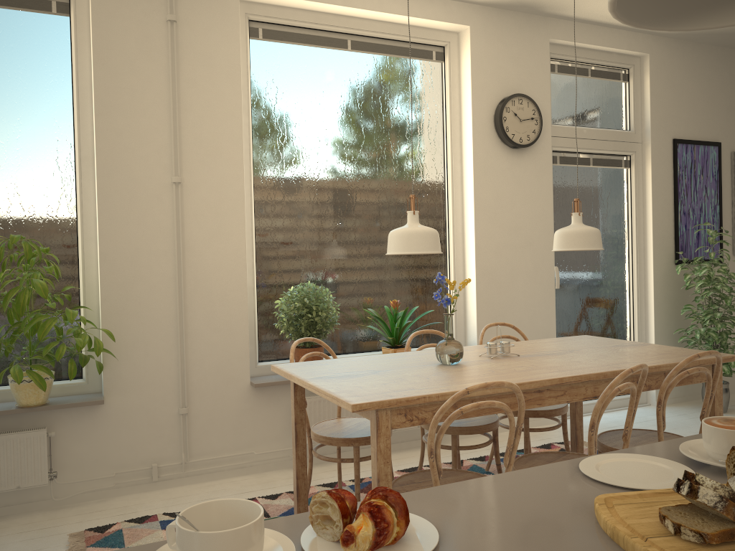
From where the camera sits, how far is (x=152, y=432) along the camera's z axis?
3410 mm

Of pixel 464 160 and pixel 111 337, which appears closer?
pixel 111 337

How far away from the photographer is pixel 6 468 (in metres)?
3.04

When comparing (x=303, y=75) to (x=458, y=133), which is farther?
(x=458, y=133)

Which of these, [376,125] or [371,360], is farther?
[376,125]

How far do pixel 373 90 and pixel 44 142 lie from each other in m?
1.98

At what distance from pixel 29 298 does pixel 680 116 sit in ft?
15.7

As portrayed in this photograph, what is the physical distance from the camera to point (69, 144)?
340cm

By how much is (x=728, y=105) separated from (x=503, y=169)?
2.39 meters

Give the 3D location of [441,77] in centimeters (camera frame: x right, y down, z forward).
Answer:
(51, -133, 436)

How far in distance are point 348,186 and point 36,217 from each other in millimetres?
1790

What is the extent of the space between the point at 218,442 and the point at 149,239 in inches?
46.5

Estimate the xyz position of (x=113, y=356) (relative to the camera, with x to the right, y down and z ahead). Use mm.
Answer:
(-1327, 450, 3328)

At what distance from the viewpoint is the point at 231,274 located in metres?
3.59

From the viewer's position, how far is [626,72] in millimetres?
4996

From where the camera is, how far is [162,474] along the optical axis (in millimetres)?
3433

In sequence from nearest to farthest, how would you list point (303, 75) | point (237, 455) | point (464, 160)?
point (237, 455) → point (303, 75) → point (464, 160)

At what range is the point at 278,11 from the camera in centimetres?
384

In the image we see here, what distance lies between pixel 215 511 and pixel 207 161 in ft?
9.89

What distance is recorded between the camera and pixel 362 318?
13.5 ft

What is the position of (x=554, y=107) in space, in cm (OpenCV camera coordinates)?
(138, -121, 470)

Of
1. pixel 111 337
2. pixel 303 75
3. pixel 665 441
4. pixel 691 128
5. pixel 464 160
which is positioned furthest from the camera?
pixel 691 128

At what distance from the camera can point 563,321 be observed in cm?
474
